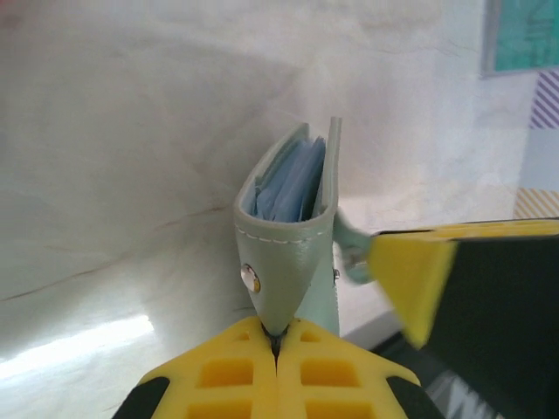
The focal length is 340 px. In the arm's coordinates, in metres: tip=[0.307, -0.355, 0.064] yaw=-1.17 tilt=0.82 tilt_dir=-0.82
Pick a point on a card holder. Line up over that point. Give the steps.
Card holder: at (293, 257)
Where the gripper would land: (188, 291)
Gap right in the picture ~ -0.007 m (as if seen from straight overhead; perspective puts the point's pixel right of the landing spot)
Gap up in the picture ~ 0.029 m
Picture right, in the arm's axes = (cos(yaw), sin(yaw)) = (cos(-1.17), sin(-1.17)) = (0.390, -0.921)
Picture up, in the arm's axes = (-sin(yaw), cos(yaw)) = (0.921, 0.390)
Move = gap right * picture right + gap up * picture up = -0.007 * (0.390, -0.921) + 0.029 * (0.921, 0.390) = (0.024, 0.018) m
New position = tip + move = (0.307, -0.355) + (0.024, 0.018) = (0.331, -0.337) m
Length of the move = sqrt(0.024**2 + 0.018**2) = 0.030 m
Lined up to begin with (within 0.02 m)? 0.030 >= 0.02, so no
